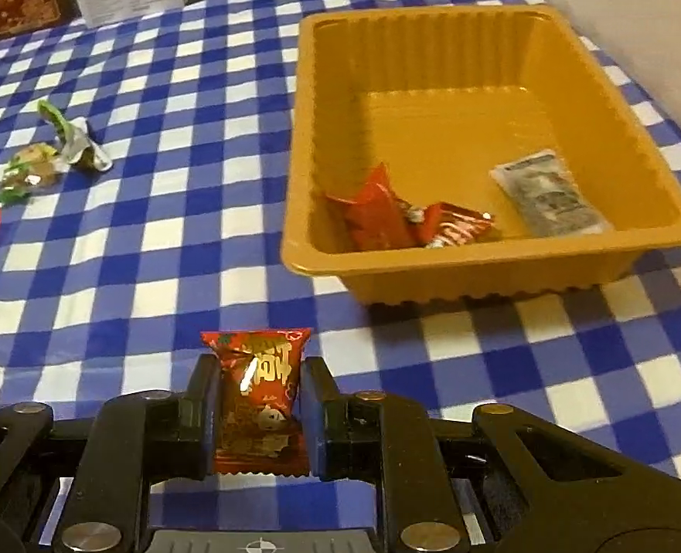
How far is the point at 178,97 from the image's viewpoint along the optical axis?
490 mm

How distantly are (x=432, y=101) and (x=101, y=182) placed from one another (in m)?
0.27

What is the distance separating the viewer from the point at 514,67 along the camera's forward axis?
0.44 metres

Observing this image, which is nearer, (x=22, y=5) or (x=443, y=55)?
(x=443, y=55)

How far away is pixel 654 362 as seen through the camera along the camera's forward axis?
280mm

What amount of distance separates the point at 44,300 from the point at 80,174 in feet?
0.44

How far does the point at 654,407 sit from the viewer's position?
0.26 meters

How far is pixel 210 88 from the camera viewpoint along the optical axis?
495mm

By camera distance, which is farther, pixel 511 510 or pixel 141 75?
pixel 141 75

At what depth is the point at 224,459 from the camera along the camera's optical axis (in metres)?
0.13

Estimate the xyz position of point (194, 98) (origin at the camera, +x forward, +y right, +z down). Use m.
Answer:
(0.487, -0.128, -0.159)

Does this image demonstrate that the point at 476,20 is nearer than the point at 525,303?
No

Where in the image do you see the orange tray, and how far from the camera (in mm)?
[424, 22], 428 mm

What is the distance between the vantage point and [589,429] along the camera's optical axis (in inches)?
10.29

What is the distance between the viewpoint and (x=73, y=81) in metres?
0.54

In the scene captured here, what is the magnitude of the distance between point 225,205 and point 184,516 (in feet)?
0.70

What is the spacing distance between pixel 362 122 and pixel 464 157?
8.6cm

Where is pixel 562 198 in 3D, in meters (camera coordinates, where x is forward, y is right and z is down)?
(0.332, 0.136, -0.044)
